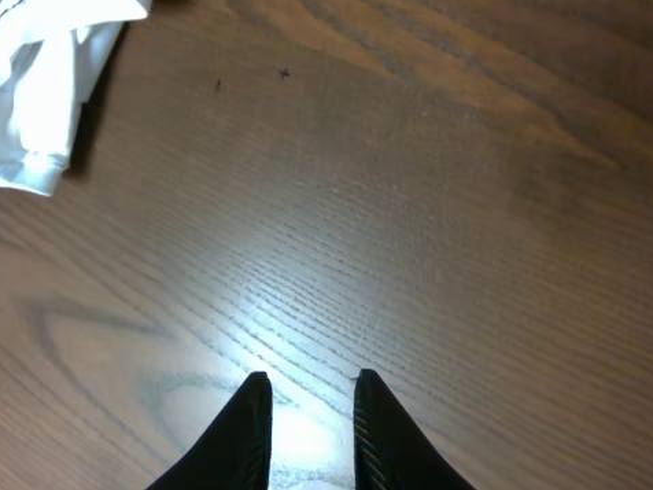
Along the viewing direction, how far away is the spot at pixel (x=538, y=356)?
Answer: 0.214 m
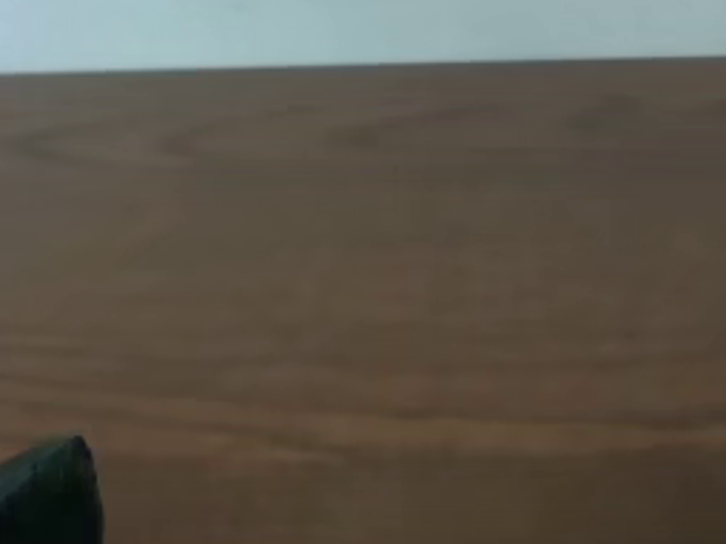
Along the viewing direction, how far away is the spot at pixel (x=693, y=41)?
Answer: 0.563 m
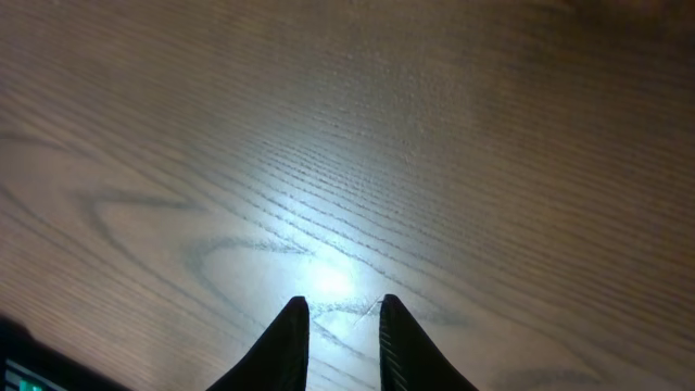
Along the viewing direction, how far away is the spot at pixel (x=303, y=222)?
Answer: 0.231 m
